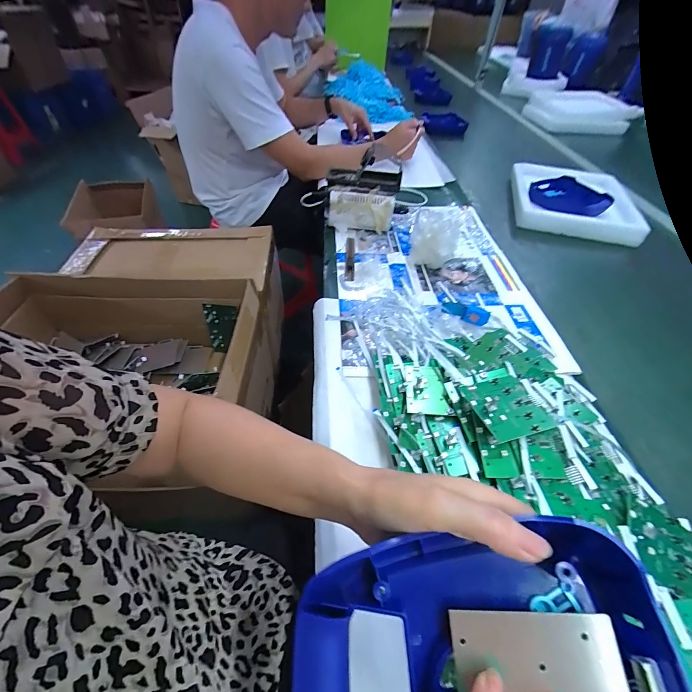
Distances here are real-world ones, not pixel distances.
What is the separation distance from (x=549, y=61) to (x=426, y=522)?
8.456 ft

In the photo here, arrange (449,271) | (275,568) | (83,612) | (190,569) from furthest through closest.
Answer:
(449,271) → (275,568) → (190,569) → (83,612)

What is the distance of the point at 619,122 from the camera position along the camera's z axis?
4.883ft

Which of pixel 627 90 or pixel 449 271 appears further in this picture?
pixel 627 90

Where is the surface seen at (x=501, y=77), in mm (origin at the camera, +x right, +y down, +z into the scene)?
(912, -1574, 1941)

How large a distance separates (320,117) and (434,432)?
53.19 inches

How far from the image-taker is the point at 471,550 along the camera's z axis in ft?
0.671

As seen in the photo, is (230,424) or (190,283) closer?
(230,424)

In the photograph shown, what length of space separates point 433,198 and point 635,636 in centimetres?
94.2

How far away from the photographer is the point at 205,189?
113.1 centimetres

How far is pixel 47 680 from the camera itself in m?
0.185

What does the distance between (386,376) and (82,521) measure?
0.333m

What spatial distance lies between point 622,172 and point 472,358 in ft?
5.901

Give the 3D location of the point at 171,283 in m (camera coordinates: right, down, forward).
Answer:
(-0.380, -0.137, 0.722)

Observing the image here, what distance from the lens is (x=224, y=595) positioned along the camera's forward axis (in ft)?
1.199

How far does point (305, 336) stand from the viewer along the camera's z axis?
62.48 inches

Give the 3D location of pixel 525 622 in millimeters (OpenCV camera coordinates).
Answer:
(96, 148, 177)

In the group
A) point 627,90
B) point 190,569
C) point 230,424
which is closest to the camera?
point 230,424

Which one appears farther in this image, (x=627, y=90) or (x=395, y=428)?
(x=627, y=90)

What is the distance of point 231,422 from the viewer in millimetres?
300

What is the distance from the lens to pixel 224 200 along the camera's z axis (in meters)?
1.109

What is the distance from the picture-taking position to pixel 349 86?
160.8 centimetres

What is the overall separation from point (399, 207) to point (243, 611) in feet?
2.671
